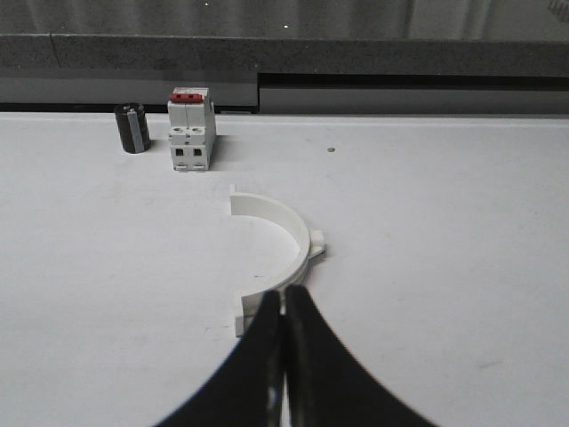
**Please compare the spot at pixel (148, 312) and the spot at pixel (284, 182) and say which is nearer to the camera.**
the spot at pixel (148, 312)

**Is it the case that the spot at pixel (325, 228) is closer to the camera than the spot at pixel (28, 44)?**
yes

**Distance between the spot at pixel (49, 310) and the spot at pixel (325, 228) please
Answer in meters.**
0.217 m

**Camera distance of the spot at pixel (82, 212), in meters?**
0.390 m

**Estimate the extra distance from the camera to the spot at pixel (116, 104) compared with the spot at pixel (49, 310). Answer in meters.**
0.257 m

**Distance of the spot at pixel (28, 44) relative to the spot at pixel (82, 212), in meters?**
0.235 m

